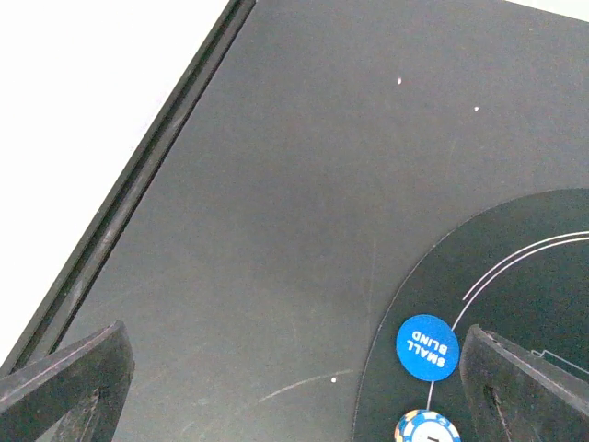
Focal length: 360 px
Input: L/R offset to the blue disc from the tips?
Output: To line the gripper up with the blue disc, it needs to move 9.8 cm right.
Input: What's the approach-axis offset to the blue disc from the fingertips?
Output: The gripper's remaining advance to be level with the blue disc is 13.6 cm.
